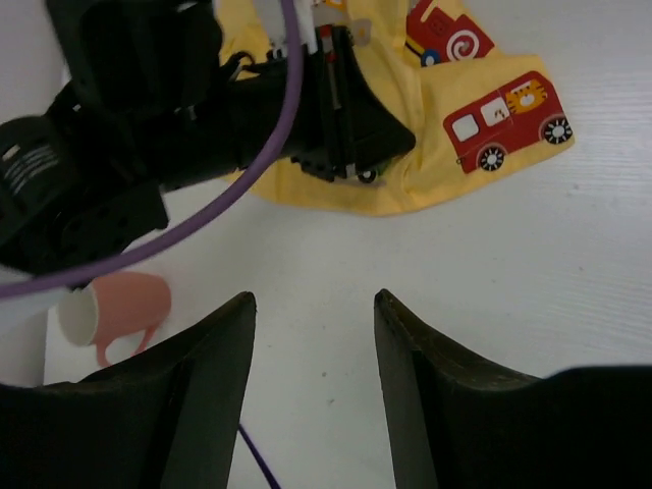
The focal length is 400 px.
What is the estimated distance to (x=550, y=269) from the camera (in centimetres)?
29.7

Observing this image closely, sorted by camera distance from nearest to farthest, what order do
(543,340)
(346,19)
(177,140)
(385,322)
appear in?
(385,322)
(177,140)
(543,340)
(346,19)

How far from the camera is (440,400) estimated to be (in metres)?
0.06

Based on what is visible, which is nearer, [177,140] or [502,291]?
[177,140]

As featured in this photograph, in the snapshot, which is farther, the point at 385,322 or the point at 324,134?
the point at 324,134

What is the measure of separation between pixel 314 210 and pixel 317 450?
24.1cm

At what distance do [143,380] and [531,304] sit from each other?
0.30 meters

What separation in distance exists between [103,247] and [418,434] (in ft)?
0.61

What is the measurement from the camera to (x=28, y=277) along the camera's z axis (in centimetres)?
19.1

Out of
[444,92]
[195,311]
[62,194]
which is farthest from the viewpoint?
[195,311]

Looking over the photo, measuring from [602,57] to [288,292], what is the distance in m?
0.33

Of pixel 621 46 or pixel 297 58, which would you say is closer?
pixel 297 58

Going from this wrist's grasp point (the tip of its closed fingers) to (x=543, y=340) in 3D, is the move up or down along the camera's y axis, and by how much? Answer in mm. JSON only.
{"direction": "down", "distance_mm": 51}

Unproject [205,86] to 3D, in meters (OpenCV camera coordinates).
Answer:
(-0.062, -0.082, 0.204)

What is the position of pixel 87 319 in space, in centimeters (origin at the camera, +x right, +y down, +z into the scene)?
(-27.3, 8.1, 45.2)

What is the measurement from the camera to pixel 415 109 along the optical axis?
0.33 metres

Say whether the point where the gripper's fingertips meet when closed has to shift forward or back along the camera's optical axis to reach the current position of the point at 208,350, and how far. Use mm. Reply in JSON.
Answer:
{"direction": "back", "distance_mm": 56}

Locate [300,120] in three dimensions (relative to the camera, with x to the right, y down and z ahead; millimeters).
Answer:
(-18, -82, 260)

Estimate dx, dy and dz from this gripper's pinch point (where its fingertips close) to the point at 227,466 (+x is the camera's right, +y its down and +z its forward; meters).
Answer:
(-0.022, 0.041, -0.039)

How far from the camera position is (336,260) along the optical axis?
0.39 m

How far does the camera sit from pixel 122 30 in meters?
0.17

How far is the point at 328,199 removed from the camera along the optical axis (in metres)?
0.38

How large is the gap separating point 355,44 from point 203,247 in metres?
0.28

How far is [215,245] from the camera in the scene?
18.39 inches

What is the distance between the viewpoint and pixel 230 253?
0.46 meters

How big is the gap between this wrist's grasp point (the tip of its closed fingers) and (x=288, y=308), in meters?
0.27

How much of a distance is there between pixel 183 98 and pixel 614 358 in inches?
12.68
